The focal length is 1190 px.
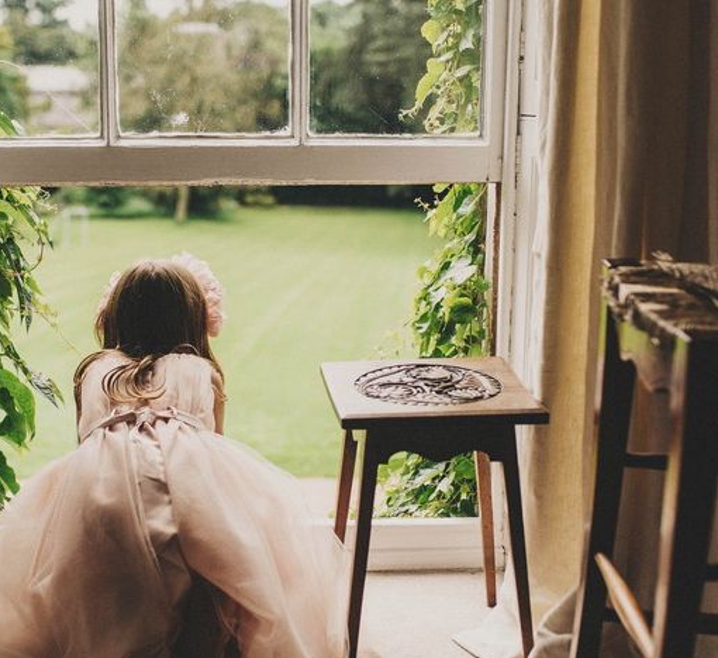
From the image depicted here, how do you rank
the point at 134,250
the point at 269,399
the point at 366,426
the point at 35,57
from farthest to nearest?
the point at 134,250 → the point at 269,399 → the point at 35,57 → the point at 366,426

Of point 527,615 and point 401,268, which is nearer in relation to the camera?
point 527,615

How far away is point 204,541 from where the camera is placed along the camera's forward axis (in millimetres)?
2191

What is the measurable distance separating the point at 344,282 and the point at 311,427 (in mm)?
1491

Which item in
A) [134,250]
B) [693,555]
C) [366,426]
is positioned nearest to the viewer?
[693,555]

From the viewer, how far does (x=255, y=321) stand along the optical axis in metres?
5.99

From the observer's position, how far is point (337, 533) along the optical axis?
2554mm

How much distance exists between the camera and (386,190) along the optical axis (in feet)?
23.7

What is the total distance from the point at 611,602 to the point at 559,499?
320mm

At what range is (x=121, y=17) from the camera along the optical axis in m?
2.64

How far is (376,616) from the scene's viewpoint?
2.64 m

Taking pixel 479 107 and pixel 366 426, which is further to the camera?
pixel 479 107

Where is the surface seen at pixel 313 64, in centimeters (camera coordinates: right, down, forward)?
(-10, -60, 269)

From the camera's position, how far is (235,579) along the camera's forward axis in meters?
2.19

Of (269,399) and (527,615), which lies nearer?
(527,615)

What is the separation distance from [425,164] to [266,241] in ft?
13.4

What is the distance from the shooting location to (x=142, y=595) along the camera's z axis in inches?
85.5

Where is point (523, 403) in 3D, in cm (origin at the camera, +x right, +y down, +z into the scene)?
(31, 14, 225)

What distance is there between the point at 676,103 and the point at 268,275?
448 centimetres

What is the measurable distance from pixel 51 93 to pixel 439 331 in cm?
108

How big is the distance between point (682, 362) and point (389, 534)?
148 centimetres

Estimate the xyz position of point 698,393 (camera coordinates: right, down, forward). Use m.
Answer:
(0.43, 0.08, 1.51)

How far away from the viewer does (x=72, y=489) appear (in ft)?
7.33
